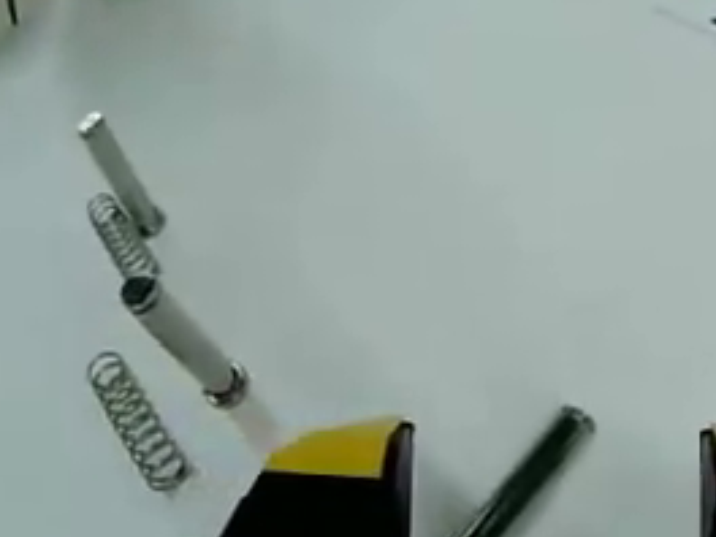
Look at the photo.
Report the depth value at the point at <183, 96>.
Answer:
Roughly 0.303m from the viewpoint.
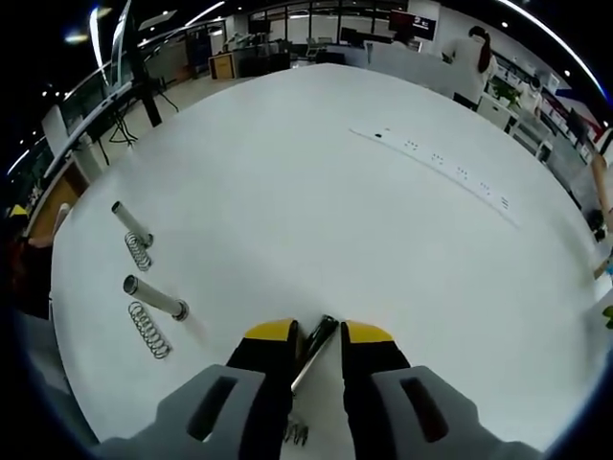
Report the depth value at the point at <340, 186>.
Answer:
Roughly 0.198m from the viewpoint.
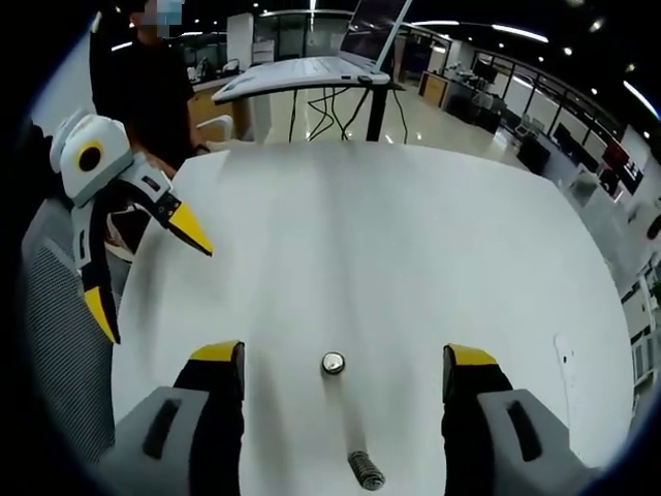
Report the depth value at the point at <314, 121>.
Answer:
Roughly 2.357m from the viewpoint.
